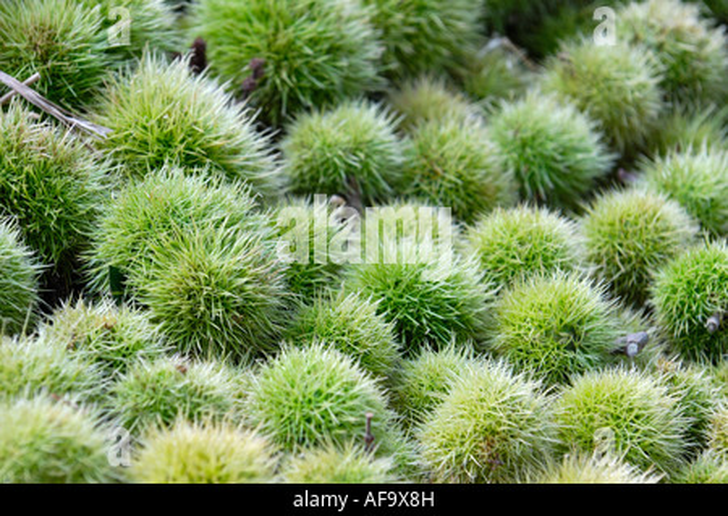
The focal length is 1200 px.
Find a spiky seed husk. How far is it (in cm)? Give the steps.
Location: (183, 125)
Endpoints: (105, 93), (277, 169)
Span in pixels = sqrt((277 - 105)^2 + (169 - 93)^2) = 188 px
Physical span ≈ 7.0 cm
Depth = focal length * physical span / span in pixels = 1200 * 7.0 / 188 = 44.7 cm
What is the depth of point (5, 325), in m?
0.408
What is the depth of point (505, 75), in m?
0.568
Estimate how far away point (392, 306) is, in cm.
44.1
